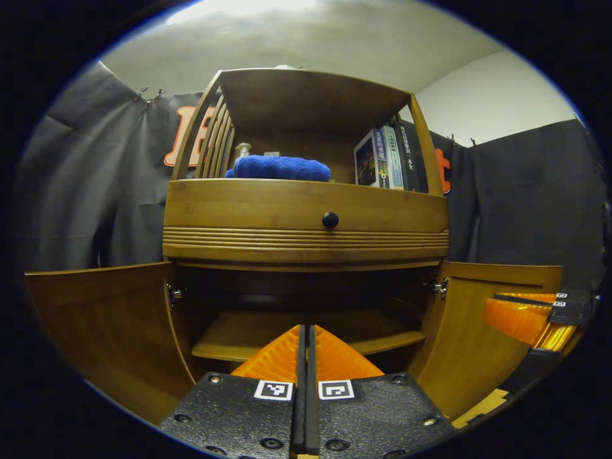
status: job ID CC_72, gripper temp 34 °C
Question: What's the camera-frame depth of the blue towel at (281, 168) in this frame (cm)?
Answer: Approx. 33.1 cm.

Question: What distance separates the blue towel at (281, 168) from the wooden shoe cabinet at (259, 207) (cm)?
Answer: Approx. 9.4 cm.

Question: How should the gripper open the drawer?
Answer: Grip the round knob firmly and pull straight out, keeping the drawer level.

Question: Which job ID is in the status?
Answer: Job ID CC_72

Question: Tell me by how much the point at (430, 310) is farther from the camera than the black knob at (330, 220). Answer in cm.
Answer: Approx. 4.5 cm.

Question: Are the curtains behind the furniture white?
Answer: No, the curtains are dark grey or black.

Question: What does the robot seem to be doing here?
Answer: It seems to be working at a wooden cabinet, perhaps opening or closing its lower doors, though the exact task isn't clear.

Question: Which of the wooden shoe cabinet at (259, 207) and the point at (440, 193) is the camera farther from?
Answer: The point at (440, 193).

